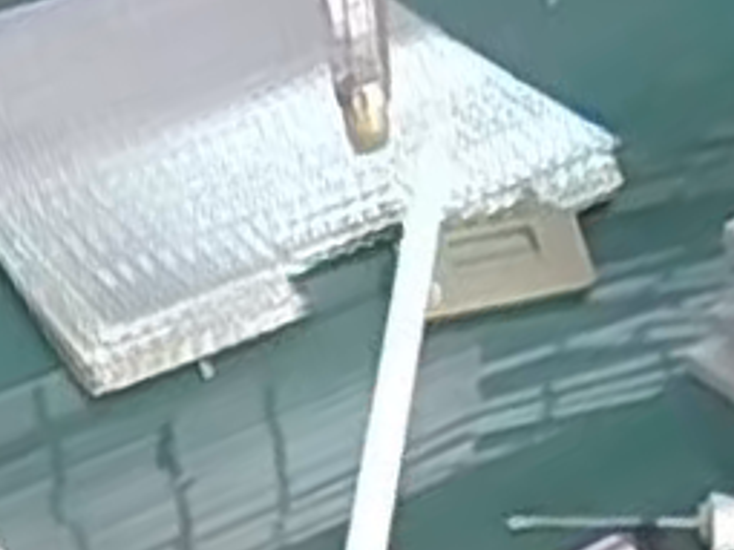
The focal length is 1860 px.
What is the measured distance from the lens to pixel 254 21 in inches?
41.66

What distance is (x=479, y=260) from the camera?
2.808ft

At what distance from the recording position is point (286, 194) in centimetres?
88.7

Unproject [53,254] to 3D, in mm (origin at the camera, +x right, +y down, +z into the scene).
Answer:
(-147, -10, 862)

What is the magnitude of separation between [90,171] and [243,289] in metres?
0.141

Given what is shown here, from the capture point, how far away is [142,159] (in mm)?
936

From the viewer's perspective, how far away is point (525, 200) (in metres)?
0.862

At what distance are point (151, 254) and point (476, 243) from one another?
0.150 m

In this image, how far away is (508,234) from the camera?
0.858 metres

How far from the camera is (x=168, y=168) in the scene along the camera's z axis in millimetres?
922

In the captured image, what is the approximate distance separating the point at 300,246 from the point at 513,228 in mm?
98

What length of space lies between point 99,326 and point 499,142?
22.6cm

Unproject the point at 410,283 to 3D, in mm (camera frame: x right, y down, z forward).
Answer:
(14, 3, 616)

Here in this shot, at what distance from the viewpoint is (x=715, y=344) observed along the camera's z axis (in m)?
0.782

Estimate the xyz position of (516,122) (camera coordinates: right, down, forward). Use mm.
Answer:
(73, -74, 917)

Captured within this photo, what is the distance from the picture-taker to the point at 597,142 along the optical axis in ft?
2.958
